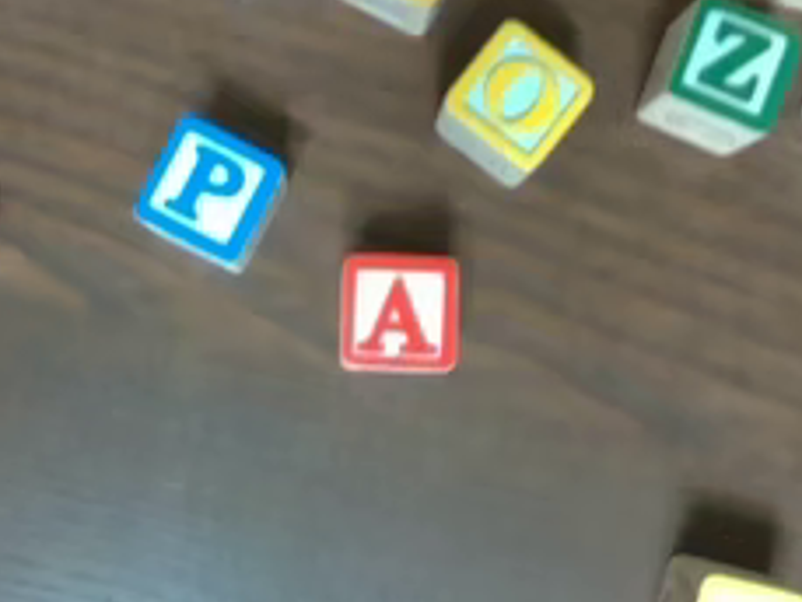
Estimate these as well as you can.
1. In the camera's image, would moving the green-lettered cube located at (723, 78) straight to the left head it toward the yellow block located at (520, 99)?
Yes.
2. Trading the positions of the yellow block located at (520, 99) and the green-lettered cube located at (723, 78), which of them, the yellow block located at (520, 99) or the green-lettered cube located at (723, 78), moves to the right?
The yellow block.
